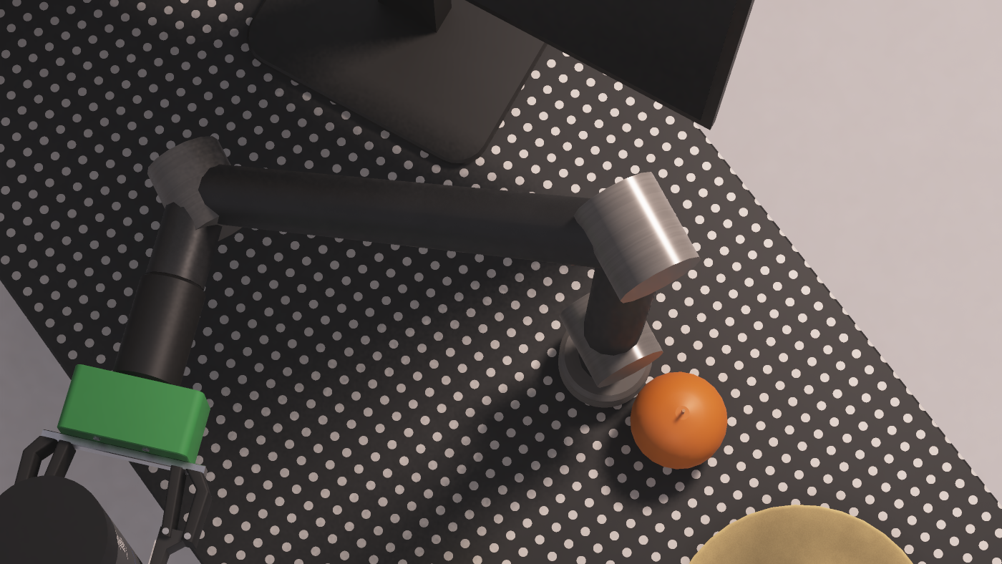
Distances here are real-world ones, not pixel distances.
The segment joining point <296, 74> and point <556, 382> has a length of 0.3 m.
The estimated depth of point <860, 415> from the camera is 1.6 m.
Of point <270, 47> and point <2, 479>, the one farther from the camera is point <2, 479>.
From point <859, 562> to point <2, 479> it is 1.1 m.
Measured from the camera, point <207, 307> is 1.7 m away.
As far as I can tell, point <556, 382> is 1.7 m from the camera.
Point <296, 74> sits 1.7 m from the camera.
